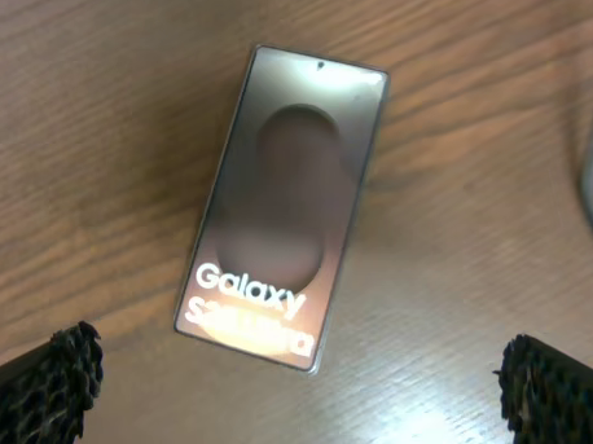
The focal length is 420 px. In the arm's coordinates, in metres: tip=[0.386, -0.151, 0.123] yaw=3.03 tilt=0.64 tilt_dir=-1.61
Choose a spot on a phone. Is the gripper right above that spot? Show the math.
Phone: pixel (253, 307)
Spot straight below the gripper: (310, 320)
Offset right in the picture ≈ -0.030 m
Offset up in the picture ≈ 0.007 m
Picture right, in the arm's axes = (cos(yaw), sin(yaw)) = (cos(3.03), sin(3.03)) = (-0.994, 0.111)
Picture up, in the arm's axes = (-sin(yaw), cos(yaw)) = (-0.111, -0.994)
Move = offset right · picture right + offset up · picture up = -0.030 · (-0.994, 0.111) + 0.007 · (-0.111, -0.994) = (0.029, -0.010) m
New position = tip + move = (0.386, -0.151) + (0.029, -0.010) = (0.415, -0.161) m
Length of the move = √(0.029² + (-0.010)²) = 0.031 m
Lined up (within 0.02 m)? 0.031 ≥ 0.02, so no
